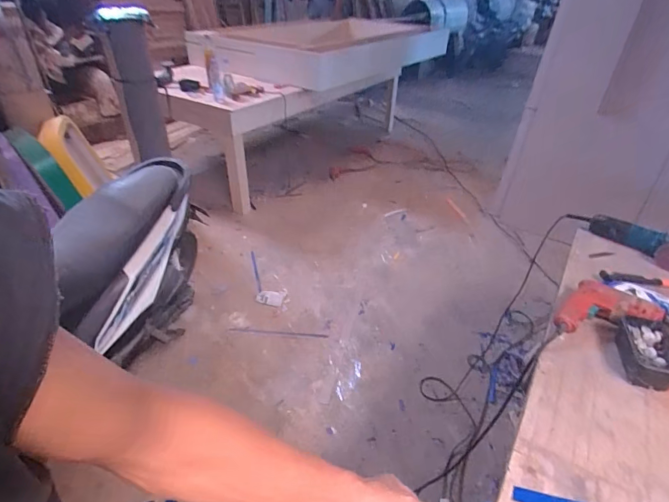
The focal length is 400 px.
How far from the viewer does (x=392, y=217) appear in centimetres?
263.5

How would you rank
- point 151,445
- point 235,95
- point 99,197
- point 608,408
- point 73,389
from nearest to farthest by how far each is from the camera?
1. point 73,389
2. point 151,445
3. point 608,408
4. point 99,197
5. point 235,95

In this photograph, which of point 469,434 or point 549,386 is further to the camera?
point 469,434

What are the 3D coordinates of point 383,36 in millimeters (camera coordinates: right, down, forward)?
(304, -1342, 2523)

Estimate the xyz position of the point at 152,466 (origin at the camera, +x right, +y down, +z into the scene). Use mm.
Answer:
(-156, 184, 335)

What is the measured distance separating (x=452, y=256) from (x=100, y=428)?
2196 mm

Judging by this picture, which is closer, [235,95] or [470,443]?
[470,443]

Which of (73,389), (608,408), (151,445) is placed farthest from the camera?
(608,408)

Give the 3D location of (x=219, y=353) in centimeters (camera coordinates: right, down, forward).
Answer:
(-51.1, 45.9, 175.2)

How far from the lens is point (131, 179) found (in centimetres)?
149.2

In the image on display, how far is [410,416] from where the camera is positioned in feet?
4.892

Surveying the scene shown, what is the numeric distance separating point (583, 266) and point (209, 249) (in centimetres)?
182.9

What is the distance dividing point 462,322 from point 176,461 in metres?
1.689

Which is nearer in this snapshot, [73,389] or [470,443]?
[73,389]

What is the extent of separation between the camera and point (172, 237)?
1499mm

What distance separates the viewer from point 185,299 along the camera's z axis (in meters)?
1.732

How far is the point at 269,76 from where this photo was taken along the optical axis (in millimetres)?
2695

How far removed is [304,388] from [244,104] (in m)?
1.659

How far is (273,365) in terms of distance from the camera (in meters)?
1.698

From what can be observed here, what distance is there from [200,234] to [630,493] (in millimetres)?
2212

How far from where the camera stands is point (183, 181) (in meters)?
1.629

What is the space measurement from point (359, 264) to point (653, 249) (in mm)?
1377

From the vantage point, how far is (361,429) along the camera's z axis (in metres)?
1.465
